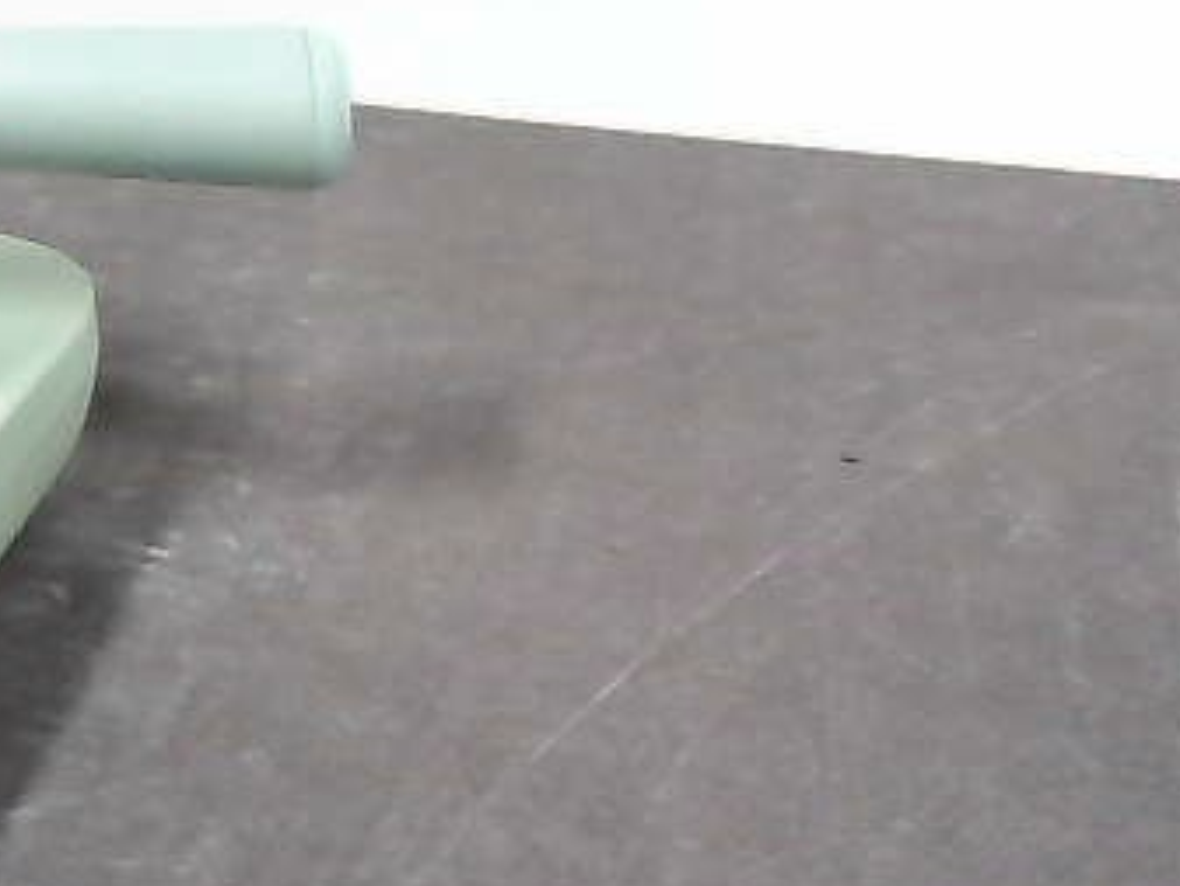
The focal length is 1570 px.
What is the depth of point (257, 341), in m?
0.482
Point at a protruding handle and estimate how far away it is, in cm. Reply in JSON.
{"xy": [246, 103], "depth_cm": 31.3}
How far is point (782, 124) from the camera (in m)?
0.683
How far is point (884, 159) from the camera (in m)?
0.688
